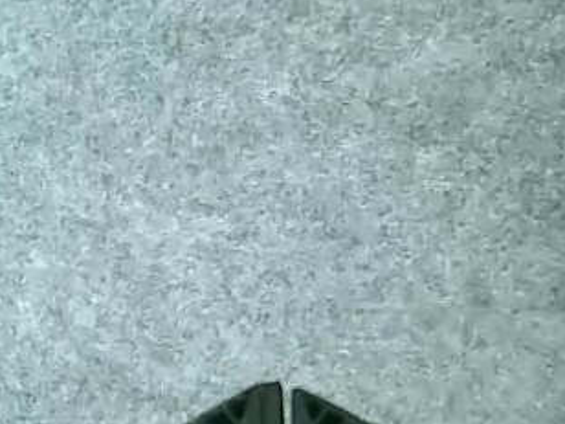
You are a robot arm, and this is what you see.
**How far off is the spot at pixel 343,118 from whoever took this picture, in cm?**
Around 24.0 cm.

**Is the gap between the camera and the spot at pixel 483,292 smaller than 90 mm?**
No

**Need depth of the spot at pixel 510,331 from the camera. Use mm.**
I'd say 221 mm.

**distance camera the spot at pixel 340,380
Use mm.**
It's 238 mm away.

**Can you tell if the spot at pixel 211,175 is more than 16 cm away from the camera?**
Yes

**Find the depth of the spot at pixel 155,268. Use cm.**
26.1 cm from the camera.

